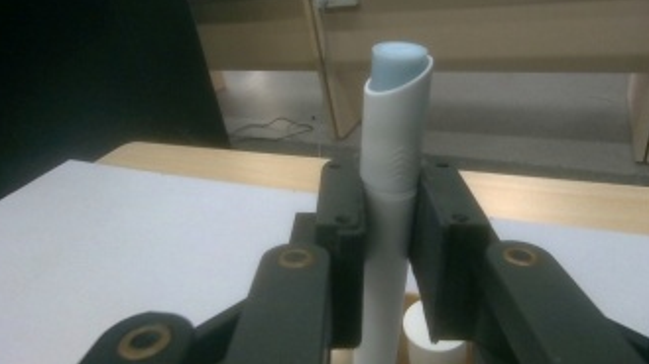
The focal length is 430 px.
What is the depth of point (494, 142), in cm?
175.0
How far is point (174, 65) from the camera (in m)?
1.363
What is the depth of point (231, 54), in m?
1.952
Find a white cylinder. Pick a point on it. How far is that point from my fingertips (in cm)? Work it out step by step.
Where the fingertips would meet: at (381, 186), depth ~ 11.2 cm
White cylinder: at (435, 359), depth ~ 16.5 cm
Ahead = object depth - fingertip depth = 16.5 - 11.2 = 5.3 cm
Right of the fingertips ~ 2.5 cm
Down from the fingertips ~ 7.0 cm
Total distance = sqrt(ahead**2 + right**2 + down**2) = sqrt(5.3**2 + 2.5**2 + 7.0**2) = 9.1 cm
